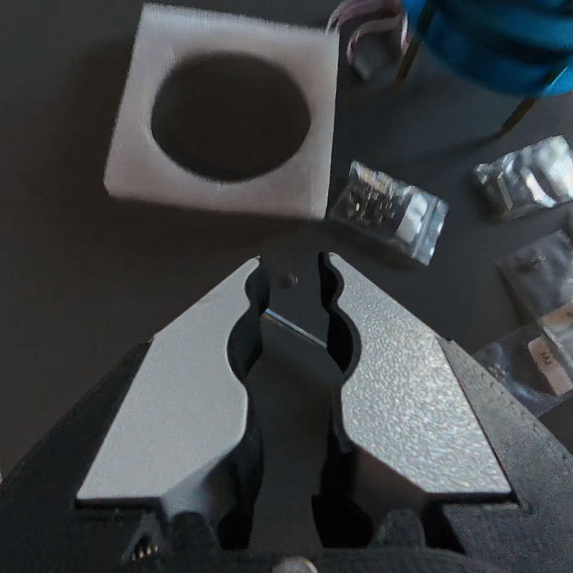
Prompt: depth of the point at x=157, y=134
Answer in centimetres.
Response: 23.9

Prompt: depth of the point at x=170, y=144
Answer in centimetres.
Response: 23.8

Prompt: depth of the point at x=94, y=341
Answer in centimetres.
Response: 20.5

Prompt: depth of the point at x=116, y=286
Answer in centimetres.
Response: 21.4

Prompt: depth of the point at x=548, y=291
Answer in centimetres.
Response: 22.1

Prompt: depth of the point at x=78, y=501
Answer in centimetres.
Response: 6.4

